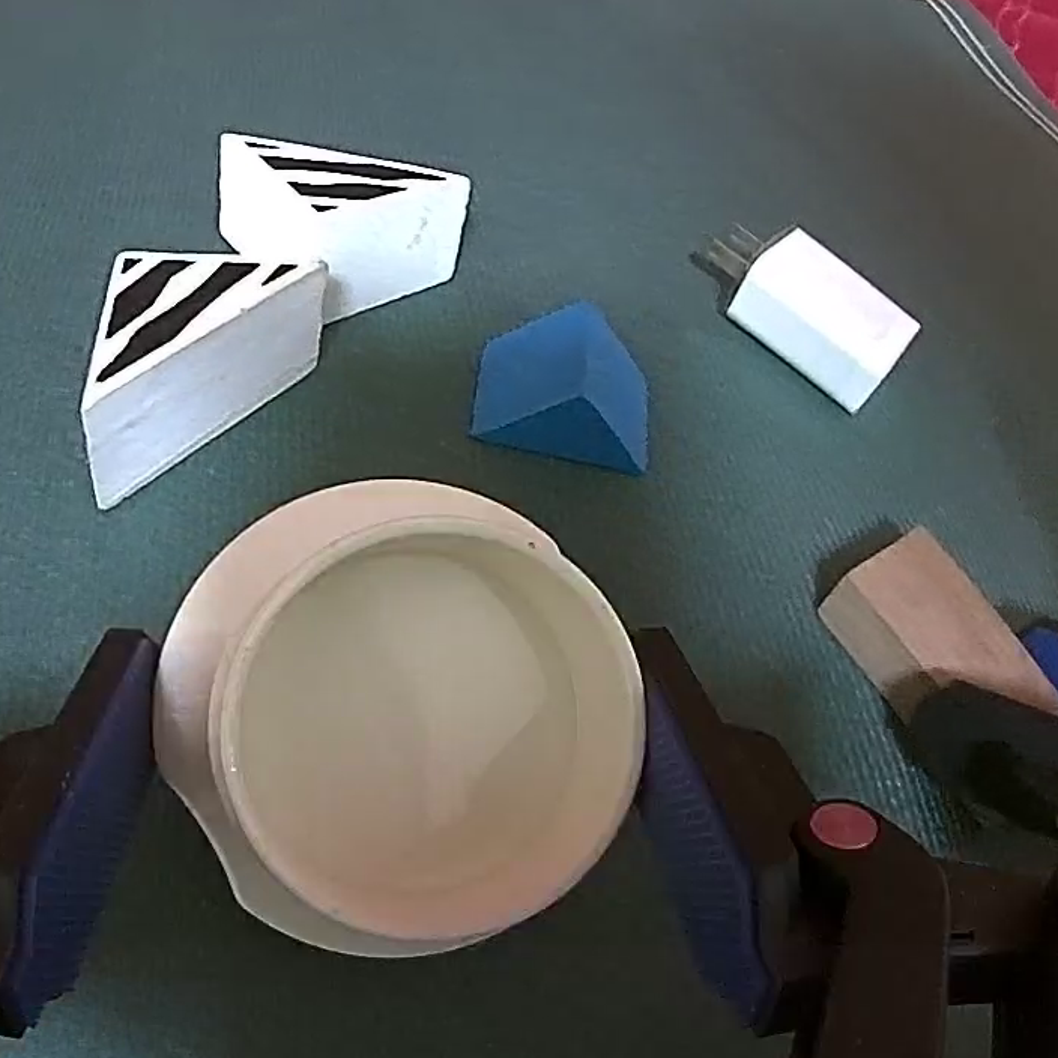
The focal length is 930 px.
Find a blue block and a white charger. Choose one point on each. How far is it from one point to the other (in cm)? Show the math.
Blue block: at (559, 386), depth: about 18.4 cm
White charger: at (794, 292), depth: about 20.9 cm
Difference across the image: about 6.8 cm
Depth difference = 20.9 - 18.4 = 2.5 cm
Total distance = sqrt(difference across the image^2 + depth difference^2) = sqrt(6.8^2 + 2.5^2) = 7.2 cm
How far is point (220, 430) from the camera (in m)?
0.18
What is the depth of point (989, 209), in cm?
30.9
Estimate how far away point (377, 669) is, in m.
0.11
